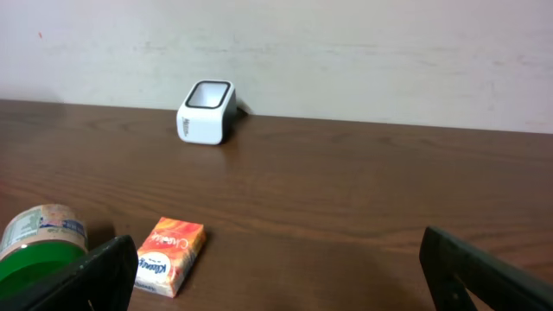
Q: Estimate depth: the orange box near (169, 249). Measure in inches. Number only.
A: 10.7
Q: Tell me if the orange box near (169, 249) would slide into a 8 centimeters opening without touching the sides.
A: Yes
